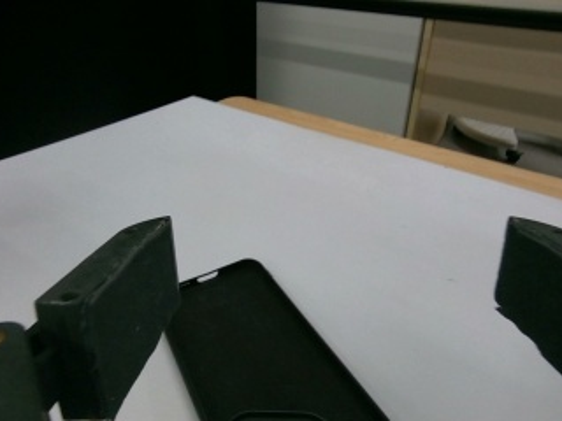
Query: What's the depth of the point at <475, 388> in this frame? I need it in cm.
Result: 20.2 centimeters
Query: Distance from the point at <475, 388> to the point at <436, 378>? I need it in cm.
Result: 2.1 centimeters
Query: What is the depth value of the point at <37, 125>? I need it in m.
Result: 1.247 meters
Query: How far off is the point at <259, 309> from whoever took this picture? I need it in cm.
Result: 25.2 centimeters
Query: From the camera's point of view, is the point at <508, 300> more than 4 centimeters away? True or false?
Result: true
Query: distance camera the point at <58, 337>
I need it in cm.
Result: 6.3 centimeters
